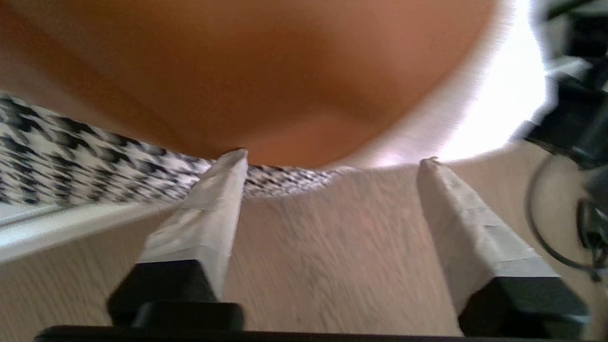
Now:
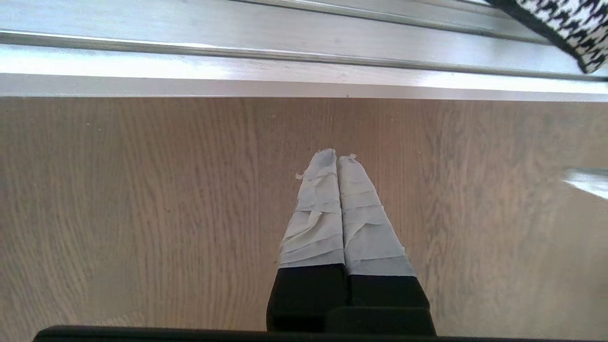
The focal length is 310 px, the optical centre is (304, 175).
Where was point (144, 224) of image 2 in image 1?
out of view
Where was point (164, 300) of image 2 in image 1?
out of view
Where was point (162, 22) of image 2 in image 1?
out of view
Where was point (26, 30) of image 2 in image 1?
out of view
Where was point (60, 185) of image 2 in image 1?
out of view
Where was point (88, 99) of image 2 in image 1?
out of view
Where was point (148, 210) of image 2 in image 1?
out of view
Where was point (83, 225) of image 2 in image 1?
out of view
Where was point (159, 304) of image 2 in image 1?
out of view
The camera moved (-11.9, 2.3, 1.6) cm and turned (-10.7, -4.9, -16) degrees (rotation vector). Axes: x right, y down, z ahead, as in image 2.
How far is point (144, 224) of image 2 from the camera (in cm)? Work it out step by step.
In image 1: out of view, so can't triangulate
Estimated depth ≈ 29.3 cm
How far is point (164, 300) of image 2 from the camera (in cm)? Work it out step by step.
In image 1: out of view, so can't triangulate
Estimated depth ≈ 31.9 cm
